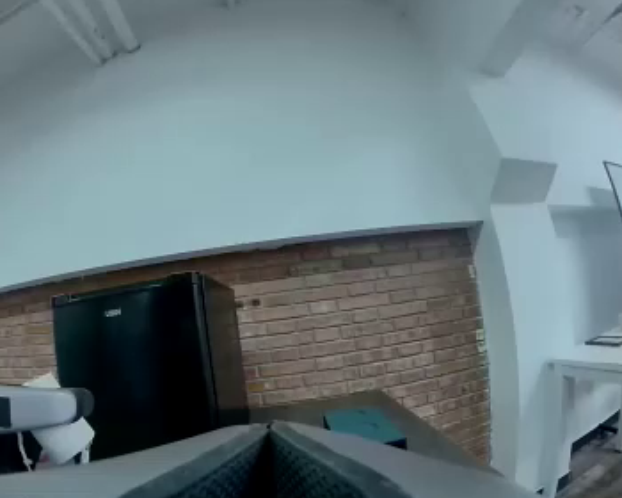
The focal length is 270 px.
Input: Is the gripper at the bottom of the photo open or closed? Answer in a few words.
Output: Closed, or nearly closed
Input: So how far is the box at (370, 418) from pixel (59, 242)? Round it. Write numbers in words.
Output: one hundred forty-four centimetres
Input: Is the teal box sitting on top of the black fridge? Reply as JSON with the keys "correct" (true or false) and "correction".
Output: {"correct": false, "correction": "The teal box is on the surface to the right of the black fridge, not on top of it."}
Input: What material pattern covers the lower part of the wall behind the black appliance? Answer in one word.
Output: Brick
